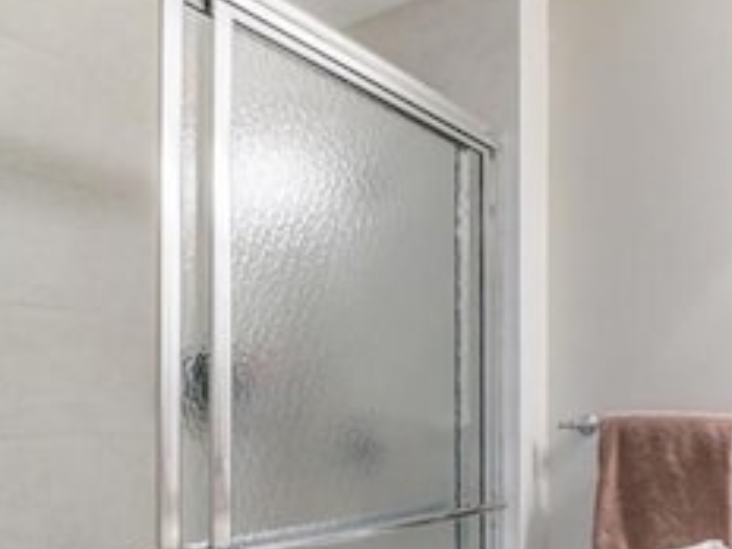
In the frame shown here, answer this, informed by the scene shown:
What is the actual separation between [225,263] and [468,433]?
74 cm

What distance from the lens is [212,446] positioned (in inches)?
44.1

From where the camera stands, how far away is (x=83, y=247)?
195 cm

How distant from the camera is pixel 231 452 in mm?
1150

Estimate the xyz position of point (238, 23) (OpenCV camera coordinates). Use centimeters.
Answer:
(-16, -37, 126)

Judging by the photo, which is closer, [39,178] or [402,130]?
[402,130]

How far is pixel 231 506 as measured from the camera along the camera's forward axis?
3.73 ft

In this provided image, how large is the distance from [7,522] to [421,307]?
1.00 metres

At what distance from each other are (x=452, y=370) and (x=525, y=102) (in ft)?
2.25

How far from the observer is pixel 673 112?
160 centimetres

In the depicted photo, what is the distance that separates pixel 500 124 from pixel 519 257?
337mm

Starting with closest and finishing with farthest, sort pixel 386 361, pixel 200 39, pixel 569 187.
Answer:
1. pixel 200 39
2. pixel 386 361
3. pixel 569 187

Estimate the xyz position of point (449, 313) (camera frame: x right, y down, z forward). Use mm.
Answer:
(207, 96, 1637)

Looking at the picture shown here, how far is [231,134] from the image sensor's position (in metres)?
1.23

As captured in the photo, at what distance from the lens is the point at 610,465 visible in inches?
57.2

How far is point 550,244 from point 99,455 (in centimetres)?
121

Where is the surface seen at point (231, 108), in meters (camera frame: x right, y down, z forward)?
(-0.17, -0.24, 1.25)

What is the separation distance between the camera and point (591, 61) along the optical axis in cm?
178

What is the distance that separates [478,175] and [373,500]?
32.1 inches

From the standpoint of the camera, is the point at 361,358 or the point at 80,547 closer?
the point at 361,358

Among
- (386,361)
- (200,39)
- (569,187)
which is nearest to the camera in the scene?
(200,39)

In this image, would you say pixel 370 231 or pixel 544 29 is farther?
pixel 544 29

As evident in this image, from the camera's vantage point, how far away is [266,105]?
131cm
